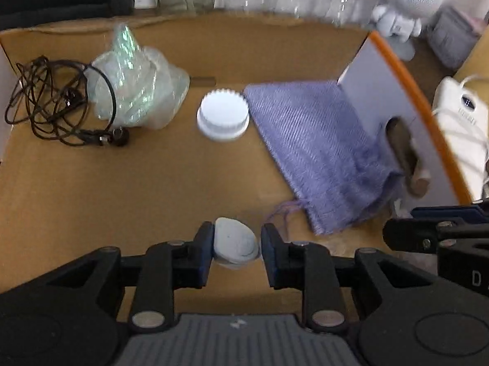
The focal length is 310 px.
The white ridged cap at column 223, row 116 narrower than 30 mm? no
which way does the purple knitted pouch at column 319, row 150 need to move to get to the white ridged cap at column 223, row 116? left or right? left
